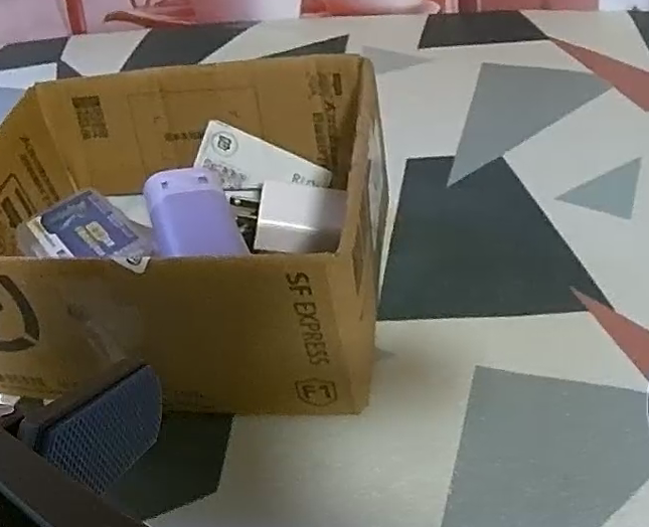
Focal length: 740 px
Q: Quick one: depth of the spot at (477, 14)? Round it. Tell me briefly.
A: Approximately 65 centimetres.
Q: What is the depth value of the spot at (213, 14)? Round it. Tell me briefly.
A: Depth: 72 centimetres.
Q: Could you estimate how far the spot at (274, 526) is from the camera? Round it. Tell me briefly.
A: About 31 centimetres.
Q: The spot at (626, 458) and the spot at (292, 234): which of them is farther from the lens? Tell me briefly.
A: The spot at (292, 234), by depth.
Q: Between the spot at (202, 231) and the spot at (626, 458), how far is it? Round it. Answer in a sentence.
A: My estimate is 22 centimetres.
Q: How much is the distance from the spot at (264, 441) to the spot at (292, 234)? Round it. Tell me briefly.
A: About 11 centimetres.
